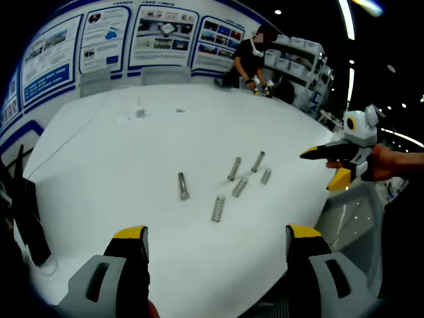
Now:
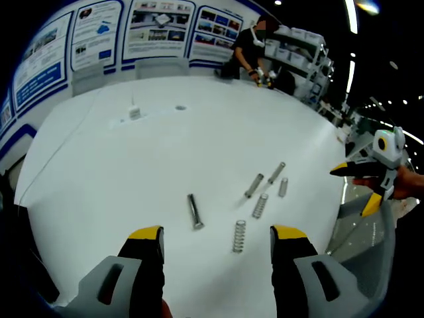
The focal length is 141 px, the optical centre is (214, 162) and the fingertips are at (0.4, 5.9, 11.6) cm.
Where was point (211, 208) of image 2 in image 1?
[197, 185]
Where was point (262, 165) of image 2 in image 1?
[247, 157]
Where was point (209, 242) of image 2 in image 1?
[192, 211]
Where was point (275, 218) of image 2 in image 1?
[254, 201]
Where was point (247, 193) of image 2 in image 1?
[230, 176]
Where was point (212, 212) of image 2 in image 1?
[197, 188]
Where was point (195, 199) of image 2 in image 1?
[184, 176]
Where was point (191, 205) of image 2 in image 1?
[181, 181]
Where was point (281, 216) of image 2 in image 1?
[261, 199]
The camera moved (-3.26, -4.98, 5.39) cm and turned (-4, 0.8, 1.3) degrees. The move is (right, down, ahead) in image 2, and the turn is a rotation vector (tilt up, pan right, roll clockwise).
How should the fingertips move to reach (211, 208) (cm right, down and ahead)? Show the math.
Same point in image 1: (197, 185)
Lens distortion: small
Corrected for the turn = (197, 185) rotated by (4, -0.8, -1.3) degrees = (196, 175)
Disparity in y = 175 - 208 = -33 px
Pixels from centre = 175 - 162 = 13 px
Depth = (focal length * move down - pixels from centre * move ahead) / disparity = (141 * (-4.98) - 13 * 5.39) / (-33) = (-702.18 - 70.07) / (-33) = -772.25 / (-33) = 23.4 cm
Right of the camera: about -0.5 cm
Down from the camera: about 7.9 cm
From the fingertips = (right, down, depth) - fingertips = (-0.5, 7.9, 23.4) - (0.4, 5.9, 11.6) = (-0.9, 2.0, 11.8) cm
Would closing now pinch that exact spot? no
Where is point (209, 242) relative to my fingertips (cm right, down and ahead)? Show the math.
Same point in image 1: (192, 211)
Lens distortion: too large to triangulate
Estimated depth: about 18.5 cm
Right of the camera: about -0.9 cm
Down from the camera: about 12.0 cm
From the fingertips = (right, down, depth) - fingertips = (-0.9, 12.0, 18.5) - (0.4, 5.9, 11.6) = (-1.3, 6.1, 6.9) cm
Would closing now pinch that exact spot? no
